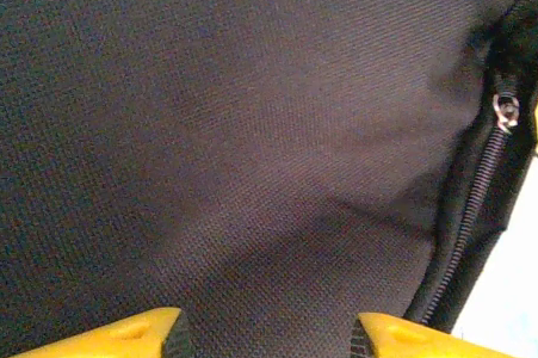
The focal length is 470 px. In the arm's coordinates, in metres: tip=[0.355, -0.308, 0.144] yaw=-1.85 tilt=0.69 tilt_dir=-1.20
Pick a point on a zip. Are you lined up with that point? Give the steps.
Zip: pixel (506, 105)
Going straight down, the gripper lands at: (109, 230)
Error right in the image ≈ 0.145 m
Error up in the image ≈ 0.053 m
Image right, in the arm's axes = (cos(yaw), sin(yaw)) = (cos(-1.85), sin(-1.85)) = (-0.276, -0.961)
Image up, in the arm's axes = (-sin(yaw), cos(yaw)) = (0.961, -0.276)
Move = error right × image right + error up × image up = 0.145 × (-0.276, -0.961) + 0.053 × (0.961, -0.276) = (0.011, -0.154) m
Target = tip + move = (0.355, -0.308) + (0.011, -0.154) = (0.366, -0.462) m
Length of the move = √(0.011² + (-0.154)²) = 0.154 m
Lined up (within 0.02 m)? 0.154 ≥ 0.02, so no
